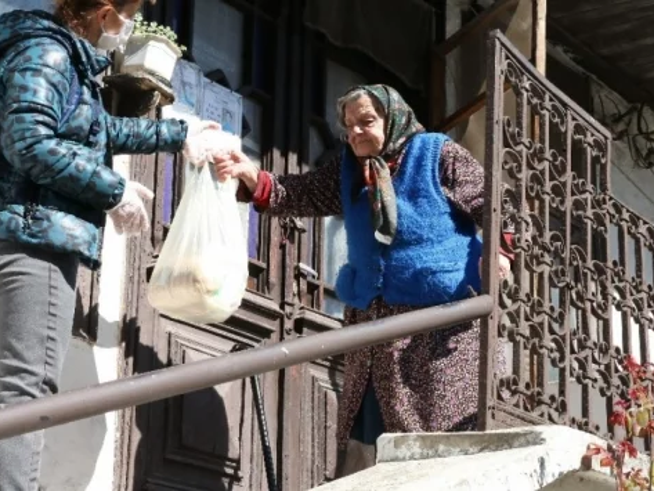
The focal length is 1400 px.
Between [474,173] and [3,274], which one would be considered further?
[474,173]

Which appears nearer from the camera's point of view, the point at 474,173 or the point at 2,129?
the point at 2,129

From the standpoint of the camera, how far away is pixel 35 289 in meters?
3.90

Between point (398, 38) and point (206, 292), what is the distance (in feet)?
10.1

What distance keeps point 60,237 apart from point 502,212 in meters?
1.58

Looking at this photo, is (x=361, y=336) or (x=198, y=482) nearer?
(x=361, y=336)

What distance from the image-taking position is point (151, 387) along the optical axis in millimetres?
3416

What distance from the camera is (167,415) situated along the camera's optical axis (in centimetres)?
537

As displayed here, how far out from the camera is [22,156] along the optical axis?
12.7ft

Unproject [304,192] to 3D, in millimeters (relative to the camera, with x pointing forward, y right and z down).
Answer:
(5148, -82, -194)

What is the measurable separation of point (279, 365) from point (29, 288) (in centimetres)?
74

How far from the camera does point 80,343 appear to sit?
5.00m

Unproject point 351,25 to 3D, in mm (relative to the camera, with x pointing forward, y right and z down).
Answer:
(6945, 124, -1093)

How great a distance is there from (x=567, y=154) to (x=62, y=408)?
2589mm

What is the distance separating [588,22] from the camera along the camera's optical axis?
26.9ft

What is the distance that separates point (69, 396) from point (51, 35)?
1292 millimetres

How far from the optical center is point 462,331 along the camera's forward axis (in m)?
4.77

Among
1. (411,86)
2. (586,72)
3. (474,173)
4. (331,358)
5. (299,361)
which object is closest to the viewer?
(299,361)

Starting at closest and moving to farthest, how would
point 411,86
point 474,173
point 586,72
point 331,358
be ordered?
1. point 474,173
2. point 331,358
3. point 411,86
4. point 586,72

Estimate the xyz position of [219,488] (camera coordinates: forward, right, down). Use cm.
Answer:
(548, -42, 96)

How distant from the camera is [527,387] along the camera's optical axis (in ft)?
15.3

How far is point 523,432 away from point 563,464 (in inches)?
5.9

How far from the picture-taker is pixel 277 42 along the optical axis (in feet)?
21.4
